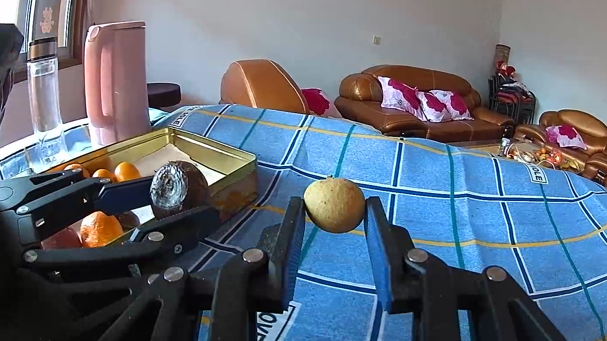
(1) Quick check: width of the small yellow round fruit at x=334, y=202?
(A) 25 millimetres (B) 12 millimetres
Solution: A
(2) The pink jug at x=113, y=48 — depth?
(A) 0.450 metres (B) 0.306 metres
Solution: B
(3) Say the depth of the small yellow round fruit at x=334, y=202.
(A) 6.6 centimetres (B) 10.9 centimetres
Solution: B
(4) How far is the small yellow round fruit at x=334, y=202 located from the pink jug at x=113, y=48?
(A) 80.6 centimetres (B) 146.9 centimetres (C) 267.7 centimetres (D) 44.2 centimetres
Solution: D
